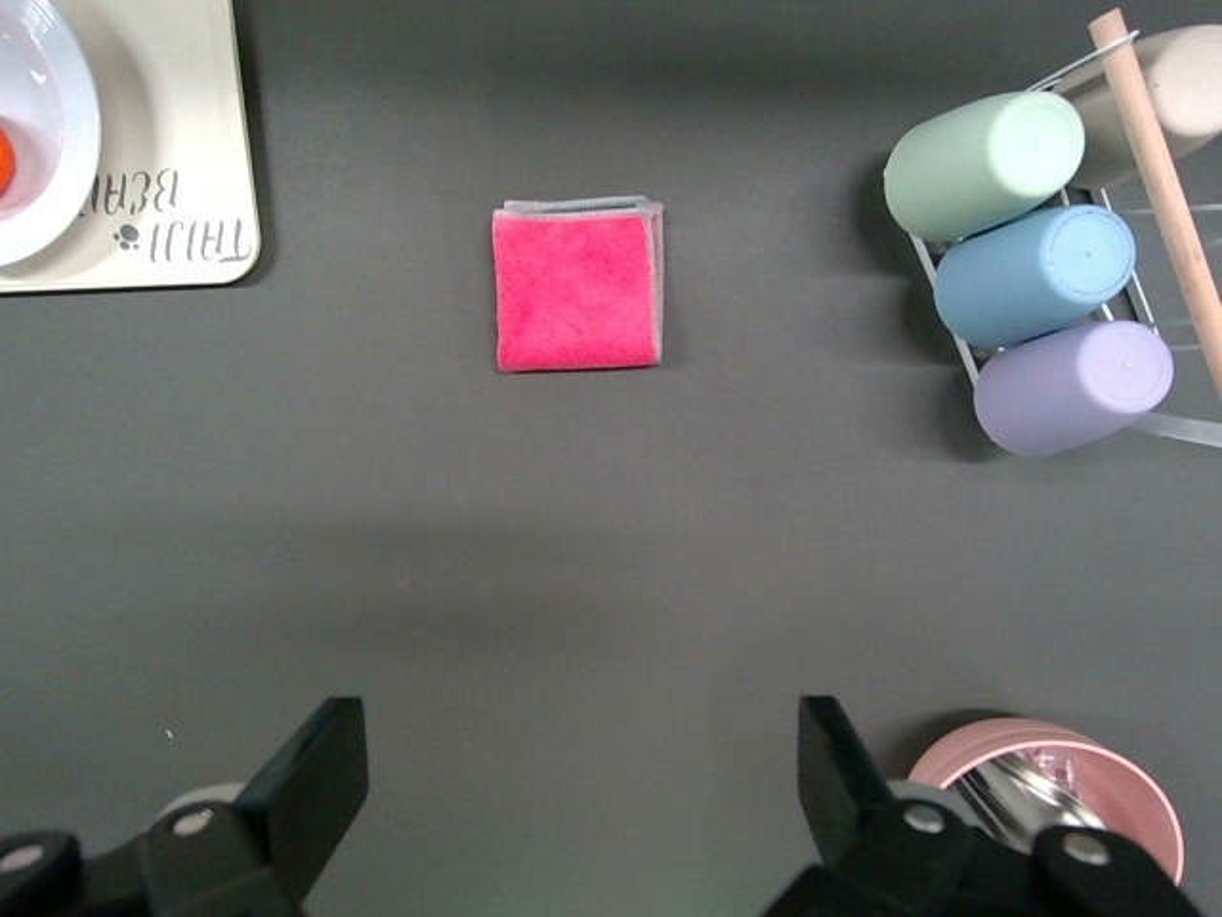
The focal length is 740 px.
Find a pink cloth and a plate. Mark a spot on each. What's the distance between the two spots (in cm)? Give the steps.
Pink cloth: at (577, 287), depth ≈ 53.1 cm
Plate: at (42, 115), depth ≈ 54.3 cm
Difference across the image ≈ 41.7 cm
Depth difference = 54.3 − 53.1 = 1.2 cm
Straight-line distance = √(difference across the image² + depth difference²) = √(41.7² + 1.2²) = 41.7 cm
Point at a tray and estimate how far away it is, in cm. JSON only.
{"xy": [182, 172], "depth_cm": 54.8}
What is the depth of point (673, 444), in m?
0.568
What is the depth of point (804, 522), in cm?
57.3
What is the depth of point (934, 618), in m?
0.581
